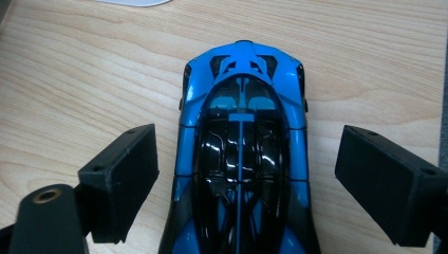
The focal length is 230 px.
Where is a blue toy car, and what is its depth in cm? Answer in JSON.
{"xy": [240, 212], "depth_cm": 8.1}
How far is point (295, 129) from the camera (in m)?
0.110
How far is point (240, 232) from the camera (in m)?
0.079
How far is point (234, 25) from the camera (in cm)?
17.1
